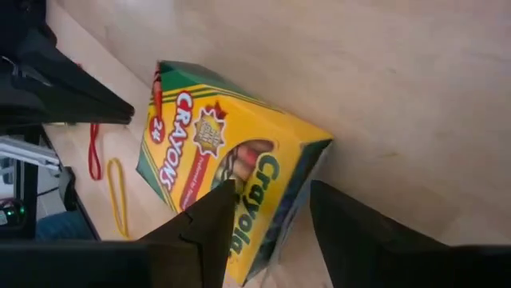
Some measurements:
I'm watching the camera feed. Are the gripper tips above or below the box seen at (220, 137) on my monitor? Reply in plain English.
The gripper tips appear below the box seen at (220, 137) in the photo.

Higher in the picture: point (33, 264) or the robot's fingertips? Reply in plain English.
The robot's fingertips are higher in the picture.

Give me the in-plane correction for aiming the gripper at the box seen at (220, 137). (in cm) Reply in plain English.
The end effector points straight at the box after shifting 2.4 cm to the left and 2.0 cm up.

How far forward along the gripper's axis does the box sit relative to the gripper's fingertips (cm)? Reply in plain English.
Moving straight along its axis, the tool tip reaches the level of the box after 0.9 cm.

